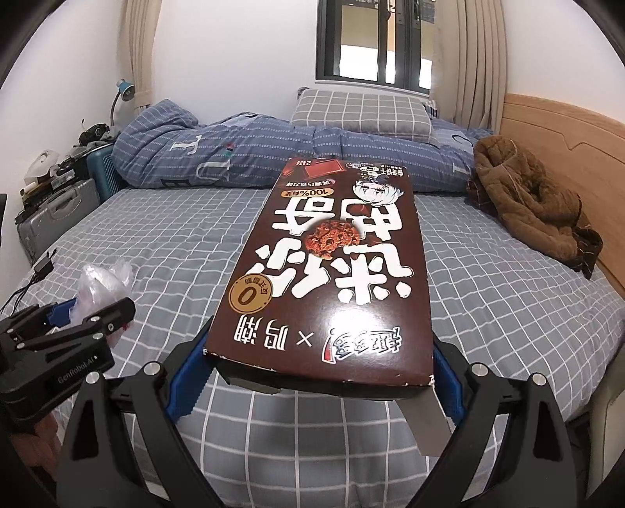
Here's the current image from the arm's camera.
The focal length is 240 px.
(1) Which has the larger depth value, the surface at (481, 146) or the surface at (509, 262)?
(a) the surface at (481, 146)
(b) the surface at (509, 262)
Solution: a
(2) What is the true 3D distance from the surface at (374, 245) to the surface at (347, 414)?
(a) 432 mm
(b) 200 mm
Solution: b
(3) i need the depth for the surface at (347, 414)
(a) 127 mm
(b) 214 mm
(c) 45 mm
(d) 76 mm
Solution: b
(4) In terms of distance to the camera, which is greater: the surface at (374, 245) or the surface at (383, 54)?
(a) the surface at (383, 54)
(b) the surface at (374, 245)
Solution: a
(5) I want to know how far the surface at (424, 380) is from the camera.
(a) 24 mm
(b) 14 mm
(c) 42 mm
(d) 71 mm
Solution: d
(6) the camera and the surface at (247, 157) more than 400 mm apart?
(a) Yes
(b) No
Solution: a
